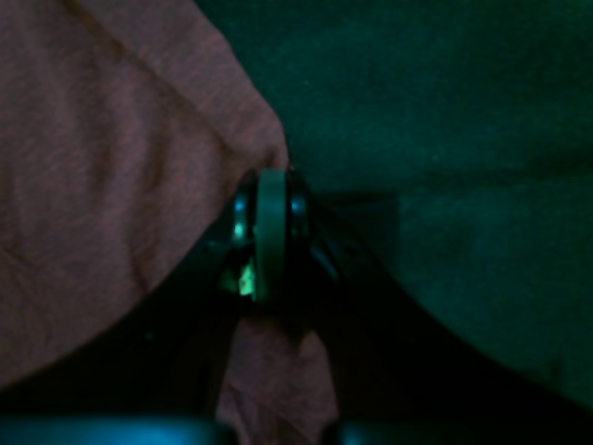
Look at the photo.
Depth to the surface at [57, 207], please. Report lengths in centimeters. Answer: around 12 centimeters
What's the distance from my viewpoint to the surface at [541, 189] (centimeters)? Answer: around 12 centimeters
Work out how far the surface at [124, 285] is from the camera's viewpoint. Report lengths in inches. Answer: around 5 inches
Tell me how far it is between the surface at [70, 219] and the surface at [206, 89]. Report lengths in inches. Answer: around 3 inches
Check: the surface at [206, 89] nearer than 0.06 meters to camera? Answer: no
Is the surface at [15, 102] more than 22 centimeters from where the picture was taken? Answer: no
